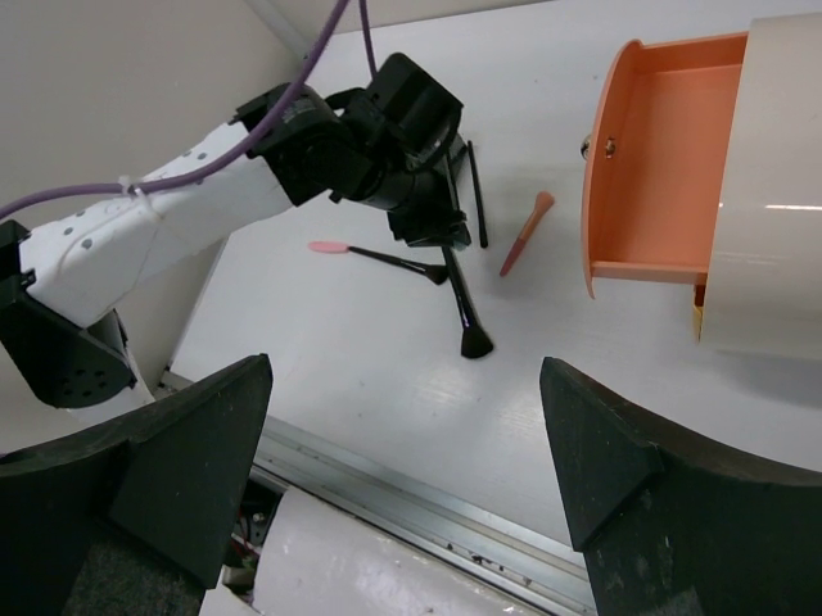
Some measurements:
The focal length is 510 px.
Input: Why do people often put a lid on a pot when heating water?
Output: A lid keeps heat in, so the water boils sooner.
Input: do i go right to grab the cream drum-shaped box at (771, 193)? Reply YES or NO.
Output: YES
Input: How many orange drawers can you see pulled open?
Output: There is one orange drawer pulled open.
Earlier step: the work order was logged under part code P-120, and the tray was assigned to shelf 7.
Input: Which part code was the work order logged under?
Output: P-120
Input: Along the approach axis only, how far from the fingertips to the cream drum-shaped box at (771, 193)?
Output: about 0.145 meters
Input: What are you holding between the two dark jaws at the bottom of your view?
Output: Nothing, the space between those jaws is empty.
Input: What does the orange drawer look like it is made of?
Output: It looks like it is made of smooth plastic.
